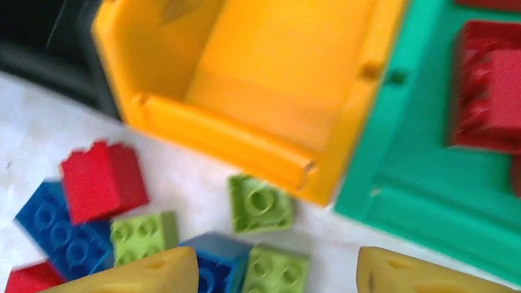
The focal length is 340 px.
[request] gripper to the blue brick seen at 79,250: go left or go right?
[reply] Left
[request] gap between jaw tips and the orange-yellow bin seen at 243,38? Spell it out.
[reply] Six inches
[request] Quick one: lateral offset from the jaws to the small red studded plastic brick seen at 104,186? Spell it out.
[reply] Four inches left
